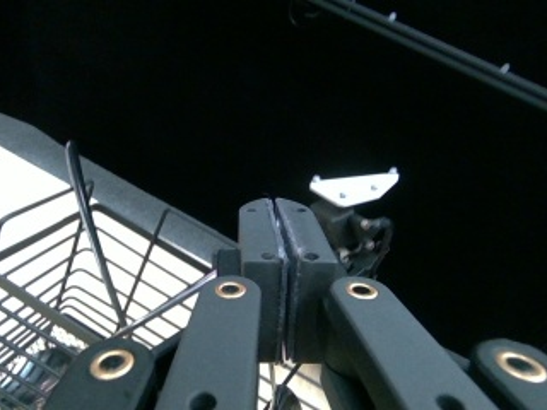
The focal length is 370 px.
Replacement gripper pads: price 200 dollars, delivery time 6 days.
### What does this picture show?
It shows a dark robotic gripper with its jaws together, next to a black wire rack and in front of a black background.

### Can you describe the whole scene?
A dark gripper with brass-coloured rings at its joints reaches up from the bottom of the view. On the left is a black wire rack or basket over a bright white surface, while most of the background is black. A white bracket-like part is visible behind the gripper on the right, and a dark bar crosses the upper right corner.

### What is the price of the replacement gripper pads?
The replacement gripper pads cost 200 dollars.

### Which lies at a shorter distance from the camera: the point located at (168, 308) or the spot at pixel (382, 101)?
point located at (168, 308)

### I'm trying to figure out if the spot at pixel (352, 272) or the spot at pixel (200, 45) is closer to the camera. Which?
spot at pixel (352, 272)

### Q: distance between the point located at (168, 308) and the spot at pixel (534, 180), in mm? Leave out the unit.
1238

